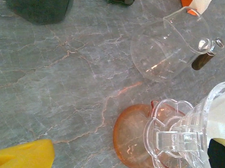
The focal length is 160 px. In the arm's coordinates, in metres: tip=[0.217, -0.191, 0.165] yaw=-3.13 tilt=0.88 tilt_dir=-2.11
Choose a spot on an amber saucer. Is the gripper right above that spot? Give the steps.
Amber saucer: at (126, 140)
Where the gripper would land: (72, 138)
Error right in the picture: about 0.087 m
Error up in the picture: about -0.006 m
Picture right, in the arm's axes = (cos(yaw), sin(yaw)) = (cos(-3.13), sin(-3.13)) = (-1.000, -0.012)
Picture up, in the arm's axes = (-sin(yaw), cos(yaw)) = (0.012, -1.000)
Move = error right * picture right + error up * picture up = 0.087 * (-1.000, -0.012) + (-0.006) * (0.012, -1.000) = (-0.087, 0.005) m
Goal = tip + move = (0.217, -0.191) + (-0.087, 0.005) = (0.130, -0.186) m
Length of the move = sqrt((-0.087)^2 + 0.005^2) = 0.087 m
Lined up (within 0.02 m)? 0.087 >= 0.02, so no
